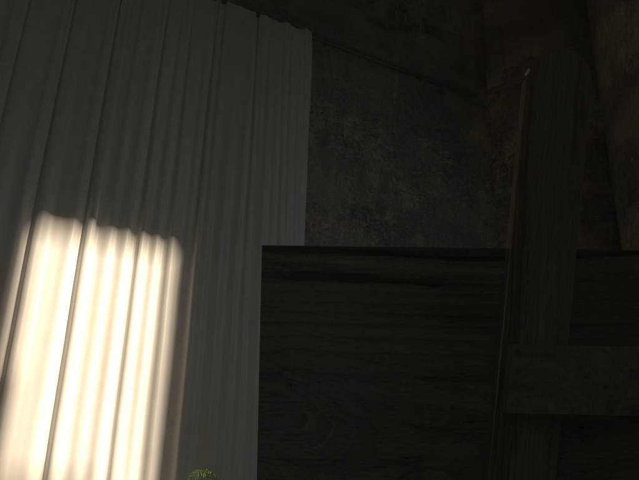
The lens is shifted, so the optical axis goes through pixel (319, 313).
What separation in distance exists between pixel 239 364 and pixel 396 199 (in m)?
4.15

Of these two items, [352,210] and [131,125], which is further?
[352,210]

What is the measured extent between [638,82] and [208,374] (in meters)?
7.28

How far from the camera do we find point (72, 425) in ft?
20.9

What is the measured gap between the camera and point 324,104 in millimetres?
9310

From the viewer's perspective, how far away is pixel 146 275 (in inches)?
281

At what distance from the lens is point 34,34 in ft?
24.0

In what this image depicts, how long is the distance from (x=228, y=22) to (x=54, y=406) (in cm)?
636

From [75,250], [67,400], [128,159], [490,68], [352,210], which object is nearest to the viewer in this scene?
[67,400]

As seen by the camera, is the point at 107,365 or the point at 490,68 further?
the point at 490,68

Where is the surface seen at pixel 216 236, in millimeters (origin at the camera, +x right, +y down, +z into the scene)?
(-1449, -1089, 7695)

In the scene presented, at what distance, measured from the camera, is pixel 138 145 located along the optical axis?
7521 millimetres

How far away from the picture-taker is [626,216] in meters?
8.12

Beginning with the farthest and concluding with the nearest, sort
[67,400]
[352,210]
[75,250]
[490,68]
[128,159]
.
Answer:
[490,68] > [352,210] > [128,159] > [75,250] > [67,400]

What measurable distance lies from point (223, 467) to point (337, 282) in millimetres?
6881

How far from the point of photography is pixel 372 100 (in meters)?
9.78

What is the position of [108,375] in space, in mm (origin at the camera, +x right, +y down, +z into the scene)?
(-2547, 742, 6613)

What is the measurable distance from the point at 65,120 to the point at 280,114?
3.16 m

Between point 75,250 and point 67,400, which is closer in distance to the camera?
point 67,400

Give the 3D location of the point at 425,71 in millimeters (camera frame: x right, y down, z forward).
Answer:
(2033, -4658, 10542)

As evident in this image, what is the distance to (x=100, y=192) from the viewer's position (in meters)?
7.14

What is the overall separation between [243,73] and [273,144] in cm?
125

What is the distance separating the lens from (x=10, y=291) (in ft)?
21.1
